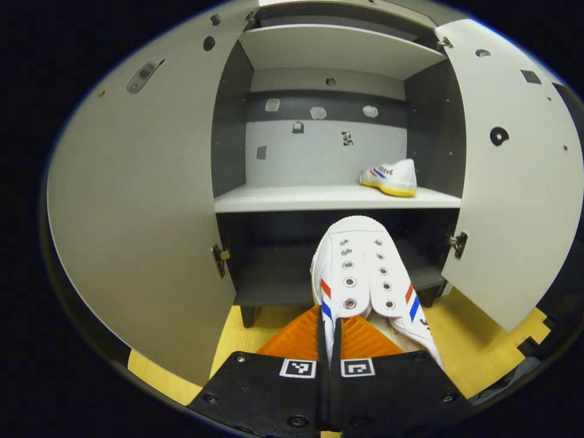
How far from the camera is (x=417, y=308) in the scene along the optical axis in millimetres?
105

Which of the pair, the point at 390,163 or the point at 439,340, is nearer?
the point at 439,340

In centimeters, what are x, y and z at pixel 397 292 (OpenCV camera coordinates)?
(7.6, 6.3, 11.9)

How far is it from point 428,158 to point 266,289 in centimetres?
55.2

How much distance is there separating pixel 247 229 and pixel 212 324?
304 mm

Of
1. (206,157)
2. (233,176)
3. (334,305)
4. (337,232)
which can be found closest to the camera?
(334,305)

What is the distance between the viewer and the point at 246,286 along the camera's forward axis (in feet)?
1.19

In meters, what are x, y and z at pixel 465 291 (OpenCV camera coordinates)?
(0.341, 0.173, 0.249)

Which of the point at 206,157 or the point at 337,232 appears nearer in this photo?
the point at 337,232

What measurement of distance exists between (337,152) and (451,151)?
327 millimetres

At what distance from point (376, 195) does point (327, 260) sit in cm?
22.5

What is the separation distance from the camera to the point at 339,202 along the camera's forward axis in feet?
0.95

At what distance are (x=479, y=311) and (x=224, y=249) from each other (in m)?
0.67

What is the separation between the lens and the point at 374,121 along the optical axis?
0.50m

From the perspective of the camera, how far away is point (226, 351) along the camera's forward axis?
299mm

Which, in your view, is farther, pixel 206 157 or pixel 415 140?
pixel 415 140

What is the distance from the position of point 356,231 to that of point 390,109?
0.56 metres

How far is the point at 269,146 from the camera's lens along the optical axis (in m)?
0.55

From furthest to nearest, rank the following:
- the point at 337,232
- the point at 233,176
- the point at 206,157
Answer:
the point at 233,176 > the point at 206,157 > the point at 337,232

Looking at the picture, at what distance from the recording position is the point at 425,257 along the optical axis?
0.43 m

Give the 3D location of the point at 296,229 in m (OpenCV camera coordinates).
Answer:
(0.013, 0.035, 0.598)

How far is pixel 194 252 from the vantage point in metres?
0.22

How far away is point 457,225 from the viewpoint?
30.4cm
